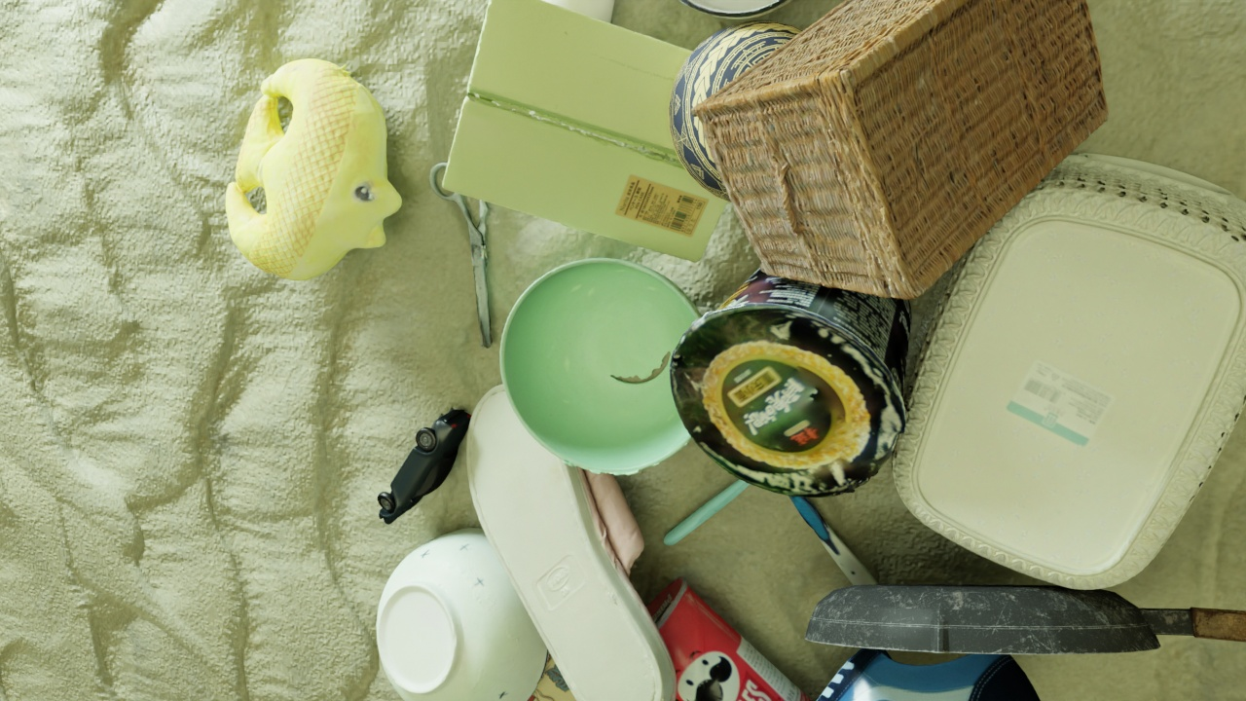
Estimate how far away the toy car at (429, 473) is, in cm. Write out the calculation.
Opposite edges: (459, 409), (390, 523)
Actual size ≈ 10.7 cm
Size in pixels = √((459 - 390)² + (523 - 409)²) = 133 px
Focal length ≈ 890 px
Depth = focal length · actual size / size in pixels = 890 · 10.7 / 133 = 71.6 cm
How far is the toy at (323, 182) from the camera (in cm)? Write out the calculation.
Opposite edges: (312, 58), (312, 278)
Actual size ≈ 16.6 cm
Size in pixels = 278 - 58 = 220 px
Depth = focal length · actual size / size in pixels = 890 · 16.6 / 220 = 67.2 cm
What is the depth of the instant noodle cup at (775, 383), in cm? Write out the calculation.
Opposite edges: (669, 380), (904, 380)
Actual size ≈ 14.3 cm
Size in pixels = 904 - 669 = 235 px
Depth = focal length · actual size / size in pixels = 890 · 14.3 / 235 = 54.2 cm
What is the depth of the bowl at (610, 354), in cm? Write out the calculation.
Opposite edges: (597, 258), (597, 473)
Actual size ≈ 15.2 cm
Size in pixels = 473 - 258 = 215 px
Depth = focal length · actual size / size in pixels = 890 · 15.2 / 215 = 62.9 cm
